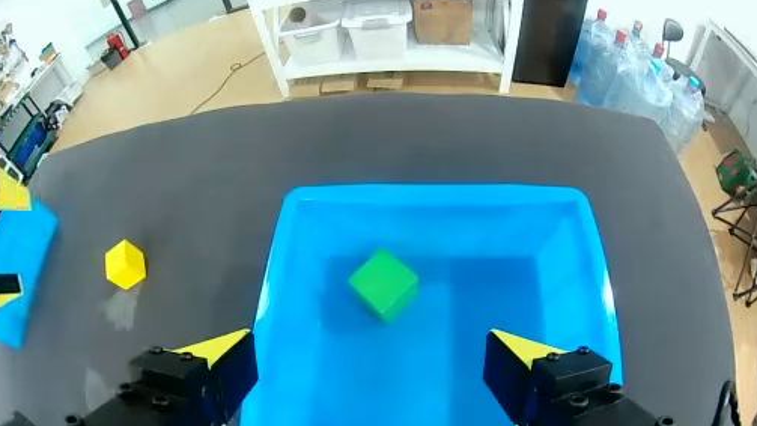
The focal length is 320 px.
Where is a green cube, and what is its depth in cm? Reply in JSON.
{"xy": [381, 283], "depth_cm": 18.4}
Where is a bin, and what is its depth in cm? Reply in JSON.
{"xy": [419, 414], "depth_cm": 16.4}
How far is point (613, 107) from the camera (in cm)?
101.2
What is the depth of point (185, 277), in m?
0.23
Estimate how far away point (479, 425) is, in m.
0.16
